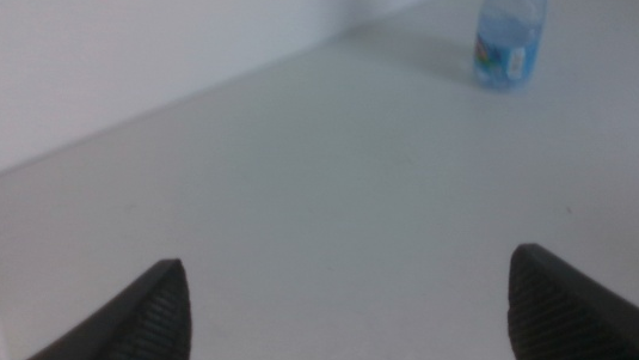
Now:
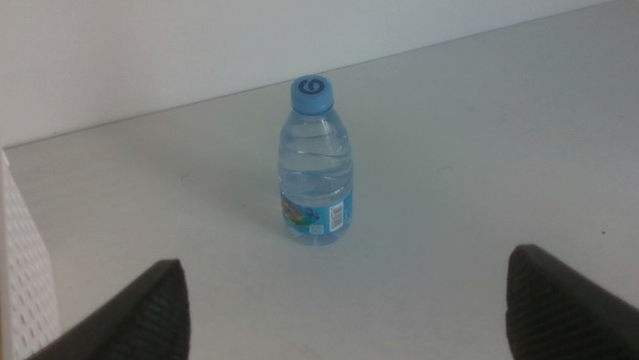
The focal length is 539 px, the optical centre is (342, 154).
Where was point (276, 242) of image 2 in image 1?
[236, 264]
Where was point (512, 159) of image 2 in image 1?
[473, 137]
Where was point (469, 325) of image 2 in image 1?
[444, 327]
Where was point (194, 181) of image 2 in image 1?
[143, 209]
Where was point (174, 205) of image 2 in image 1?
[125, 238]
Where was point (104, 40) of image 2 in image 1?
[20, 72]
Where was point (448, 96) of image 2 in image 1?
[400, 76]
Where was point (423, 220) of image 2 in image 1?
[387, 218]
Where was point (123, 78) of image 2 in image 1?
[51, 108]
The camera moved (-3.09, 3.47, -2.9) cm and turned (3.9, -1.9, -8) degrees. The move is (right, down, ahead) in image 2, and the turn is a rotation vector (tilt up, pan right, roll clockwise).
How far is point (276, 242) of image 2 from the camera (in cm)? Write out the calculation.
Same point in image 1: (236, 264)
Lens distortion: small
Corrected for the turn = (236, 264) rotated by (-3.9, 1.9, 8) degrees = (236, 287)
Parallax in y = 287 - 242 = 45 px
Pixels from centre = 287 - 154 = 133 px
Depth = (focal length × move down - pixels from centre × move ahead) / parallax = (539 × 3.47 - 133 × (-2.9)) / 45 = (1870.33 - (-385.7)) / 45 = 2256.03 / 45 = 50.1 cm
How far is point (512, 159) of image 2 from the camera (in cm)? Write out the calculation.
Same point in image 1: (473, 137)
Lens distortion: small
Corrected for the turn = (473, 137) rotated by (-3.9, 1.9, 8) degrees = (491, 193)
Parallax in y = 193 - 159 = 34 px
Pixels from centre = 193 - 154 = 39 px
Depth = (focal length × move down - pixels from centre × move ahead) / parallax = (539 × 3.47 - 39 × (-2.9)) / 34 = (1870.33 - (-113.1)) / 34 = 1983.43 / 34 = 58.3 cm
